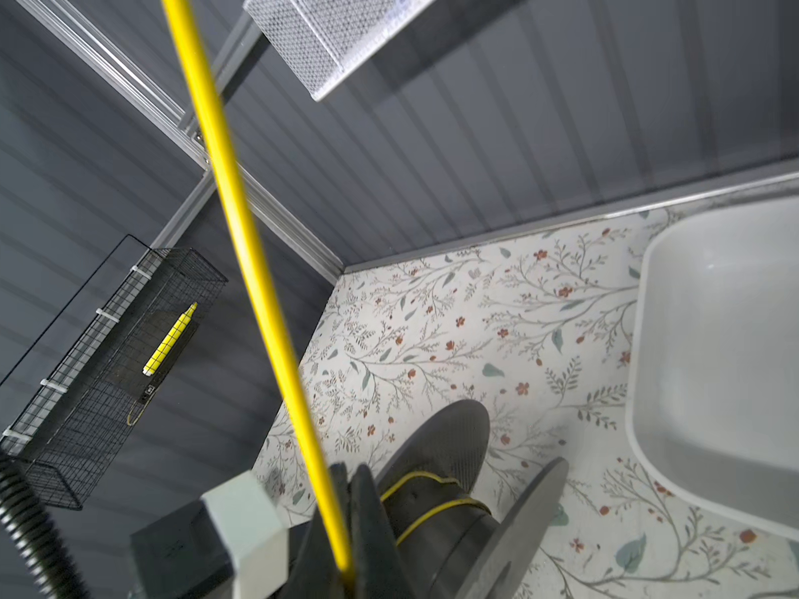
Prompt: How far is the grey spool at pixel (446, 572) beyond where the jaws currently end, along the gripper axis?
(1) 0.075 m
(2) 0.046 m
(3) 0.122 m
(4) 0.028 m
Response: (2) 0.046 m

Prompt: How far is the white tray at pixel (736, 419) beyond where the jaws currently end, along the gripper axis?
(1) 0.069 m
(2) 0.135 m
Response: (2) 0.135 m

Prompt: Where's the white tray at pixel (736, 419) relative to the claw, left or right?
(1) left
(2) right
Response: (2) right

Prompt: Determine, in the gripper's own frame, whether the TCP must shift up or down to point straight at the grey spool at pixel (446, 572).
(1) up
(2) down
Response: (2) down

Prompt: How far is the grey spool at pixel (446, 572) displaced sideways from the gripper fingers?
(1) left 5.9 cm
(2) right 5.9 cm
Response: (2) right 5.9 cm

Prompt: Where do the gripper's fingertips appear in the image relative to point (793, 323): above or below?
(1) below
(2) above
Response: (1) below

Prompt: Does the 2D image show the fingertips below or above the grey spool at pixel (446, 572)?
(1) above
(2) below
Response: (1) above

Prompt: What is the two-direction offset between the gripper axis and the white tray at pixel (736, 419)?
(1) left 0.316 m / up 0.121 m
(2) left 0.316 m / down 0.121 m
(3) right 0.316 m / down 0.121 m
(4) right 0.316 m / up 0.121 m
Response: (3) right 0.316 m / down 0.121 m

